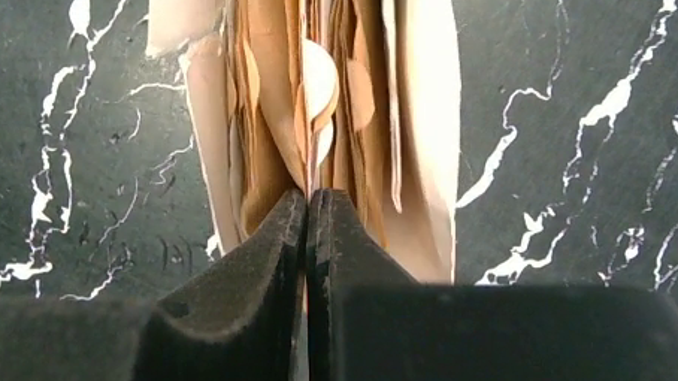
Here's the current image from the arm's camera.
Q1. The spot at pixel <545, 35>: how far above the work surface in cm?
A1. 0.0 centimetres

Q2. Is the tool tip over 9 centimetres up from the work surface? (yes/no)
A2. yes

